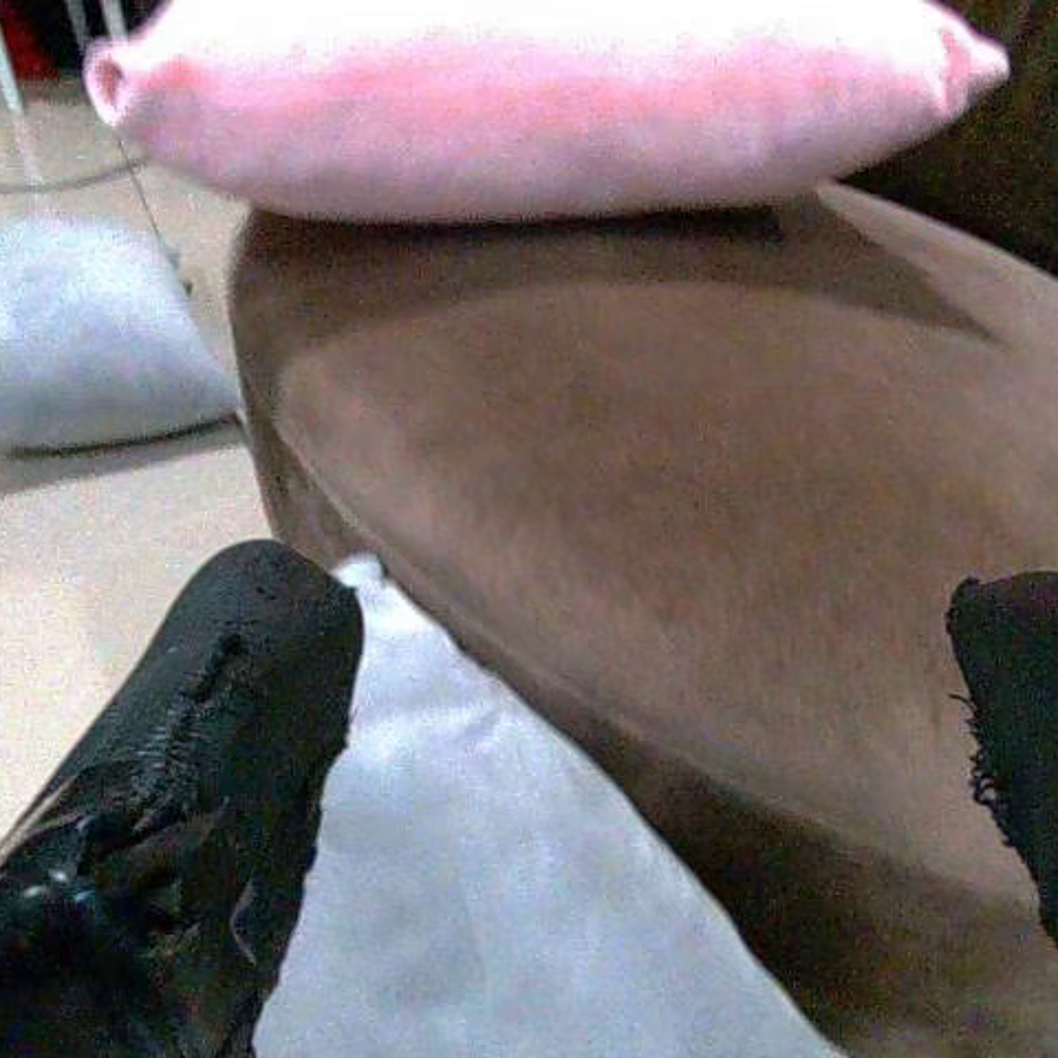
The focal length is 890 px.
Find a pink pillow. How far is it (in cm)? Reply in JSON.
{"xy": [311, 109], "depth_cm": 37.1}
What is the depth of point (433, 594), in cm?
35.8
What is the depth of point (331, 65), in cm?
36.6
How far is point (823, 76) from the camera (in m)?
0.400
